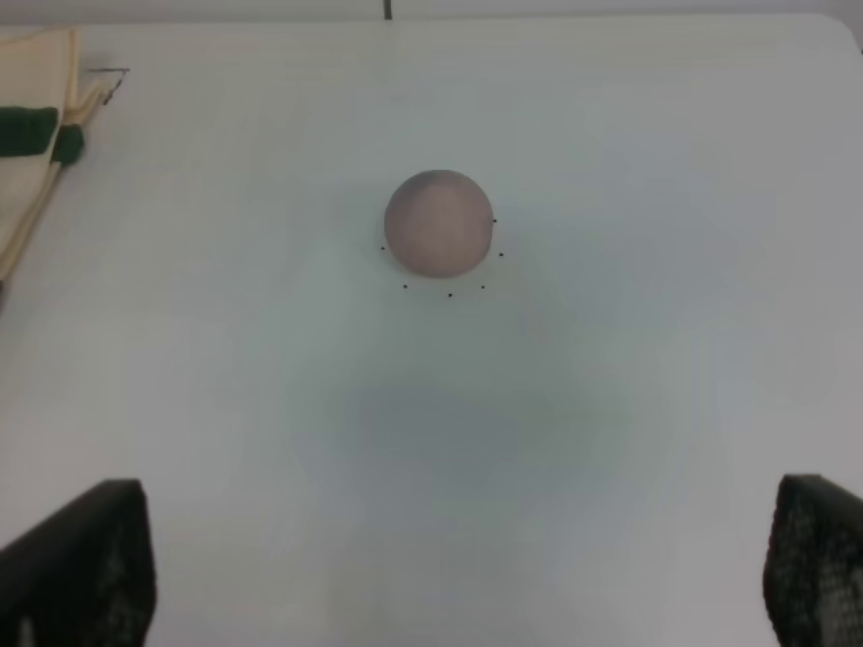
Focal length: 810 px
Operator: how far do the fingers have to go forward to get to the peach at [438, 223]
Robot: around 0.335 meters
